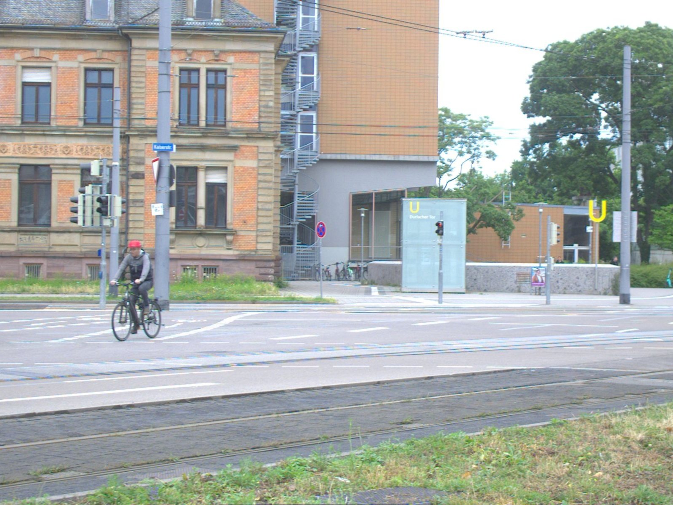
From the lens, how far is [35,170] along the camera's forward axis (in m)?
60.7

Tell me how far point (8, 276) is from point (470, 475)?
53053 mm

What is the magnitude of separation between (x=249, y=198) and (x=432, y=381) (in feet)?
144

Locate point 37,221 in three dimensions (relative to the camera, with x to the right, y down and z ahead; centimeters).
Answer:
(-1263, -129, 6066)

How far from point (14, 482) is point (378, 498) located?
2.56 meters

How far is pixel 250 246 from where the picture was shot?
60400mm

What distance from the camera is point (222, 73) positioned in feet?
199

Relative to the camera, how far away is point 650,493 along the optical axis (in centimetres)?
855

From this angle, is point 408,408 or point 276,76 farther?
point 276,76

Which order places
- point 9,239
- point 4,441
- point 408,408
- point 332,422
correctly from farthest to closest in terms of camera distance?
1. point 9,239
2. point 408,408
3. point 332,422
4. point 4,441

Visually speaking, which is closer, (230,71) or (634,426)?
(634,426)

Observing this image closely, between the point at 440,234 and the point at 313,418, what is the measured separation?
168 ft

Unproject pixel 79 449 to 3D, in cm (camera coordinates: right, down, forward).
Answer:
(-192, 145, 1070)

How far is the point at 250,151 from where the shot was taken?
60372 mm

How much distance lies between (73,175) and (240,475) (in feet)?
174

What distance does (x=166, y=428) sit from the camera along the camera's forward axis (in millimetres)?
12056

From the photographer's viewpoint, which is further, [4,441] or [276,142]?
[276,142]

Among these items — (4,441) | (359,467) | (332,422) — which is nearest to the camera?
(359,467)

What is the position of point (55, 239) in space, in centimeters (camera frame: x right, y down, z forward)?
(-1182, -53, 6036)

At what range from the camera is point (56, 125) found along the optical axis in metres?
60.4

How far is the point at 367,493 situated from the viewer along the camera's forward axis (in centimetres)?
831

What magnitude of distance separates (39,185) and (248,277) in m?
13.3

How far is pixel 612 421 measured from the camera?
40.1 ft
